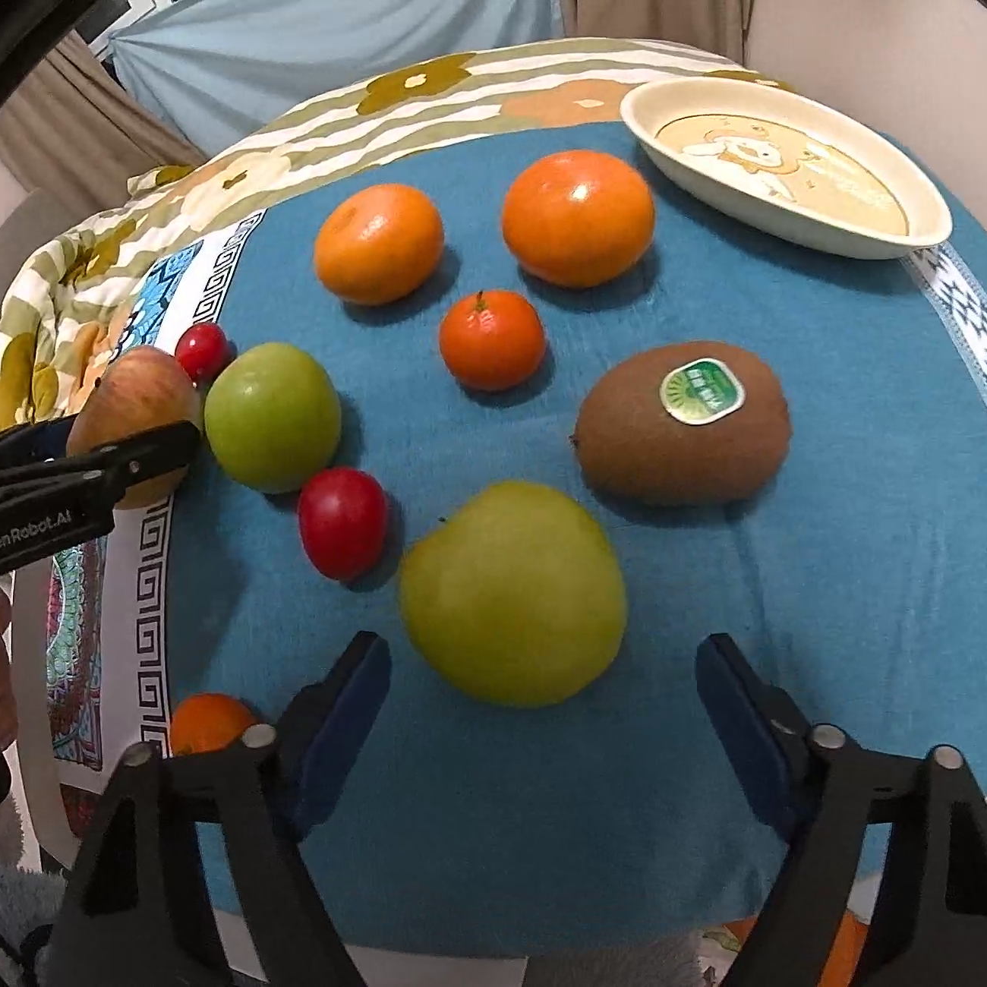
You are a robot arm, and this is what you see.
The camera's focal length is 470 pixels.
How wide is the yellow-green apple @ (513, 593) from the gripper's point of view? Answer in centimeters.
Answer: 5.1cm
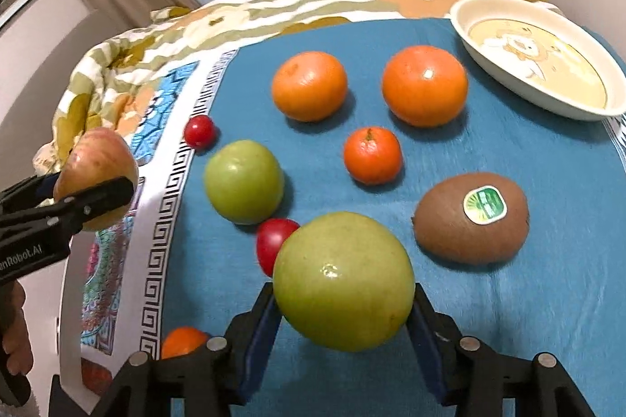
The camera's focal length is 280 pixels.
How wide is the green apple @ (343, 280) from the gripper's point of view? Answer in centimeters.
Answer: 4.9cm
